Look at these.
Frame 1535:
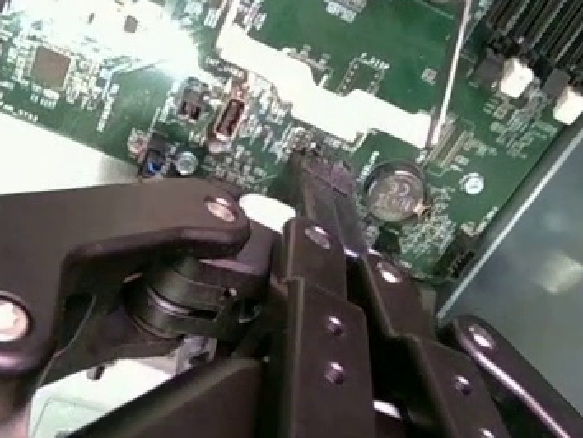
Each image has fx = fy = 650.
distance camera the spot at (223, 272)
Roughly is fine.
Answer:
4 inches
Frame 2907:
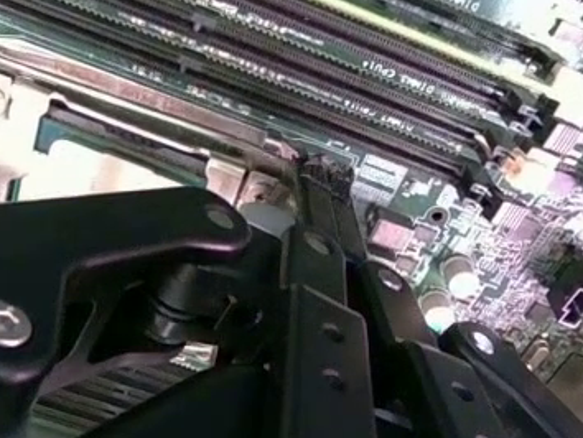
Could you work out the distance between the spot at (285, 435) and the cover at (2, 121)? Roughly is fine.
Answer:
5 inches
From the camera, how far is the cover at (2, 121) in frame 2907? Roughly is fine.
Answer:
6 inches
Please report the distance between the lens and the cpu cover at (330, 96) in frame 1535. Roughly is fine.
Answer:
6 inches
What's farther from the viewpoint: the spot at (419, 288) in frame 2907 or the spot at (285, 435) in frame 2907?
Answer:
the spot at (419, 288) in frame 2907
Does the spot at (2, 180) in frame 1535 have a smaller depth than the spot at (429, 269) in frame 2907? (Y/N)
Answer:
N
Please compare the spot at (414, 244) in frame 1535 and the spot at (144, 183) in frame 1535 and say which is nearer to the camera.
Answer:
the spot at (144, 183) in frame 1535
